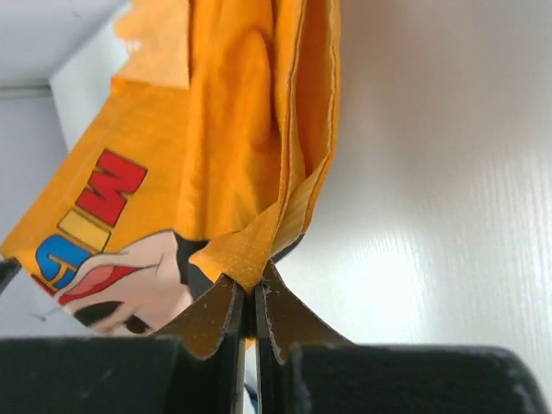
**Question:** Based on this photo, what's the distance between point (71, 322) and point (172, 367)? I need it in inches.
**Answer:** Approximately 37.5 inches.

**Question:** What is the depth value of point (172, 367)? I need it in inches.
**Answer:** Roughly 1.3 inches.

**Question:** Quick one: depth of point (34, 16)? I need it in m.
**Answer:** Looks like 0.490 meters.

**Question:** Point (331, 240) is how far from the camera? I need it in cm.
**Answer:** 36.0 centimeters, roughly.

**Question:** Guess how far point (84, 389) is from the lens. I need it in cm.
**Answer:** The camera is 3.1 centimeters from point (84, 389).

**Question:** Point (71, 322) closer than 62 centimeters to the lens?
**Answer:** No

